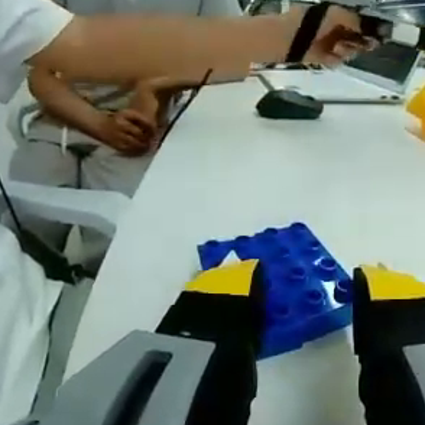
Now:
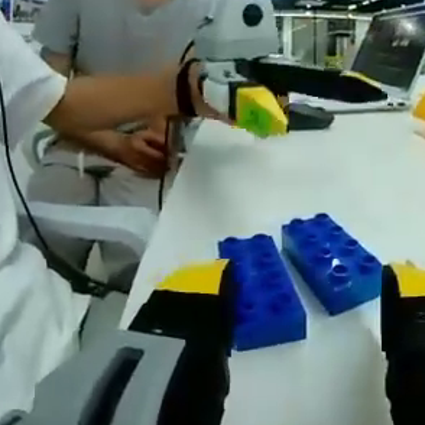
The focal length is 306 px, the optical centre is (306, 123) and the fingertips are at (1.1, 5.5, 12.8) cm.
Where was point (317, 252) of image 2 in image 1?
[288, 271]
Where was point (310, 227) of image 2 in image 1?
[284, 239]
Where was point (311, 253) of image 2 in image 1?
[282, 271]
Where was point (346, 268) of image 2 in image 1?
[320, 293]
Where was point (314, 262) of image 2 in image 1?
[284, 281]
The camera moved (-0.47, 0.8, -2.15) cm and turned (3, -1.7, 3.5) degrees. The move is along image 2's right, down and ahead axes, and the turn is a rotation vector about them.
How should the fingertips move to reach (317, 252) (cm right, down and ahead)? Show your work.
Same point in image 1: (288, 271)
Lens distortion: too large to triangulate
Estimated depth ≈ 14.9 cm
Right of the camera ≈ 0.5 cm
Down from the camera ≈ 6.7 cm
Offset = (right, down, depth) − fingertips = (0.5, 6.7, 14.9) − (1.1, 5.5, 12.8) = (-0.6, 1.2, 2.1) cm
Between the fingers? no
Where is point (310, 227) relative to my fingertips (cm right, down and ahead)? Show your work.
Same point in image 1: (284, 239)
Lens distortion: small
Corrected for the turn = (284, 239) rotated by (-3, 1.7, -3.5) degrees = (300, 258)
Parallax in y = 258 − 227 = 31 px
Pixels from centre = 258 − 123 = 135 px
Depth = (focal length × move down − pixels from centre × move ahead) / parallax = (306 × 0.8 − 135 × (-2.15)) / 31 = (244.8 − (-290.25)) / 31 = 535.05 / 31 = 17.3 cm
Right of the camera ≈ 0.2 cm
Down from the camera ≈ 6.2 cm
Offset = (right, down, depth) − fingertips = (0.2, 6.2, 17.3) − (1.1, 5.5, 12.8) = (-0.9, 0.7, 4.5) cm
Between the fingers? no
